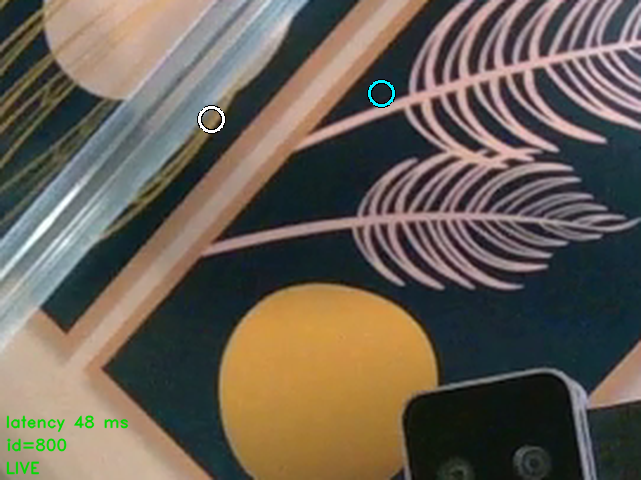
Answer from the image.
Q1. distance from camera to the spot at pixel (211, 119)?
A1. 31.8 in.

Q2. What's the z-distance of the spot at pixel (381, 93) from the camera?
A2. 30.6 in.

